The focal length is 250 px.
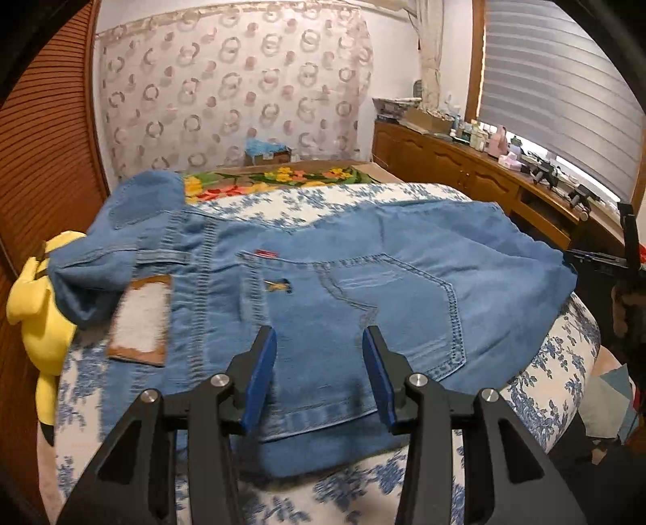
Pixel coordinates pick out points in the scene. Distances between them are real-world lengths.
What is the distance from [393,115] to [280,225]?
6.765 ft

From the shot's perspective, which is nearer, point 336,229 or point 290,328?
point 290,328

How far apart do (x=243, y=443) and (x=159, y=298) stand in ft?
0.399

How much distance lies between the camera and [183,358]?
0.128 meters

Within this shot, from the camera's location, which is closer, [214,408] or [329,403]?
[214,408]

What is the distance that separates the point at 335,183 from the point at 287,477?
1.216m

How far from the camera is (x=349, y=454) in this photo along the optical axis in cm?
10.5

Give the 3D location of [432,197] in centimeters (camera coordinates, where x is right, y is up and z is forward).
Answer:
(21.7, 13.7, 43.6)

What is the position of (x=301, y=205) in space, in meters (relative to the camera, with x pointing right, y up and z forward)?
(-0.030, 0.094, 0.368)

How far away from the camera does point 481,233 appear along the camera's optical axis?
1.057 feet

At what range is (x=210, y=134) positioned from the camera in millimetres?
1613

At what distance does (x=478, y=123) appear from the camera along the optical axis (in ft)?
4.721

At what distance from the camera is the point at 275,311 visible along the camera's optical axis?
0.166m

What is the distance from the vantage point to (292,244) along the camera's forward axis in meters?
0.239

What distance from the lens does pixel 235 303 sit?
16.7 centimetres

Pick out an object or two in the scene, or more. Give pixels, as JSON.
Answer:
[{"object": "blue-flowered white quilt", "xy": [557, 364]}, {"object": "yellow plush toy", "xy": [36, 298]}]

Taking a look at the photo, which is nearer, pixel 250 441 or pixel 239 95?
pixel 250 441

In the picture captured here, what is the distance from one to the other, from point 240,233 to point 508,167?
1.505m
